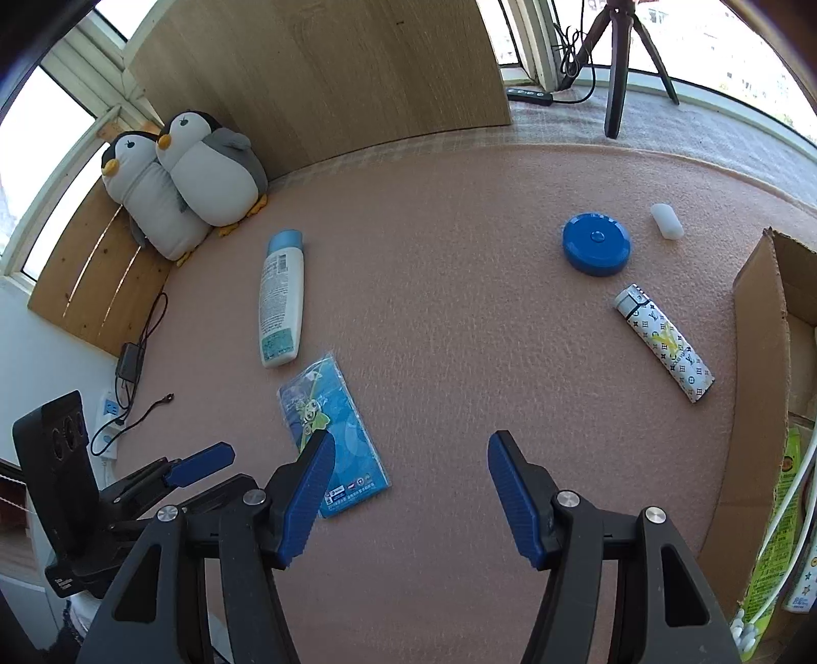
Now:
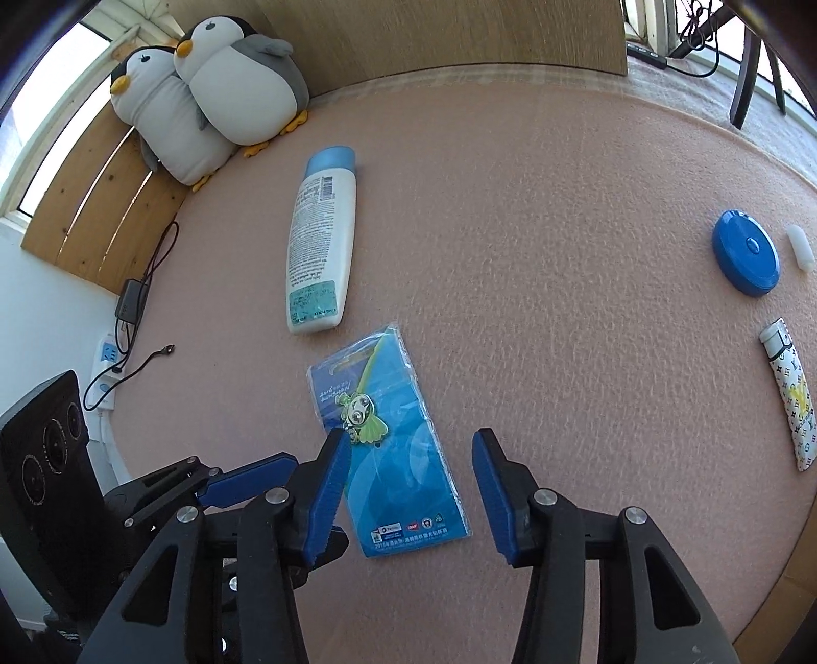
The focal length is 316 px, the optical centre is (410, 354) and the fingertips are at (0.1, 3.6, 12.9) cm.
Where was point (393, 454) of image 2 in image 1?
[334, 437]
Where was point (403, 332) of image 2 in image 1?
[337, 356]
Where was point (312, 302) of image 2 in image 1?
[277, 343]
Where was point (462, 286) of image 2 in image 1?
[373, 320]
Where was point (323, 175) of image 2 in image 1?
[279, 254]
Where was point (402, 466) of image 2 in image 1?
[341, 444]
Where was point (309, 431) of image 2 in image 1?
[281, 437]
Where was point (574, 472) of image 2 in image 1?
[457, 430]
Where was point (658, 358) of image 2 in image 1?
[513, 341]
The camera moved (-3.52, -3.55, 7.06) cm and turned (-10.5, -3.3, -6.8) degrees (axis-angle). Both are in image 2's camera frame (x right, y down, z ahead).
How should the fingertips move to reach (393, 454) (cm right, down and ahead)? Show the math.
Match in image 1: (334, 437)
Lens distortion: small
Corrected for the turn = (334, 437) rotated by (10.5, 3.3, 6.8) degrees = (349, 369)
Parallax in y = 369 - 454 = -85 px
Pixels from centre = 369 - 354 = 15 px
Depth = (focal length · move down - pixels from centre · move ahead) / parallax = (316 · (-3.55) - 15 · 7.06) / (-85) = (-1121.8 - 105.9) / (-85) = -1227.7 / (-85) = 14.4 cm
Right of the camera ≈ -0.8 cm
Down from the camera ≈ 4.8 cm
From the fingertips = (right, down, depth) - fingertips = (-0.8, 4.8, 14.4) - (0.1, 3.6, 12.9) = (-0.9, 1.2, 1.5) cm
Would closing now pinch that exact spot? maybe
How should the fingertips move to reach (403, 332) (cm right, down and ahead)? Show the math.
Match in image 1: (337, 356)
Lens distortion: small
Corrected for the turn = (337, 356) rotated by (10.5, 3.3, 6.8) degrees = (359, 290)
Parallax in x = 359 - 403 = -44 px
Pixels from centre = 359 - 410 = -51 px
Depth = (focal length · move right - pixels from centre · move ahead) / parallax = (316 · (-3.52) - (-51) · 7.06) / (-44) = (-1112.32 - (-360.06)) / (-44) = -752.26 / (-44) = 17.1 cm
Right of the camera = (x - centre x) · depth / focal length = (403 - 410) · 17.1 / 316 = -0.4 cm
Down from the camera = (y - centre y) · depth / focal length = (332 - 354) · 17.1 / 316 = -1.2 cm
From the fingertips = (right, down, depth) - fingertips = (-0.4, -1.2, 17.1) - (0.1, 3.6, 12.9) = (-0.5, -4.8, 4.2) cm
Would closing now pinch that exact spot? no
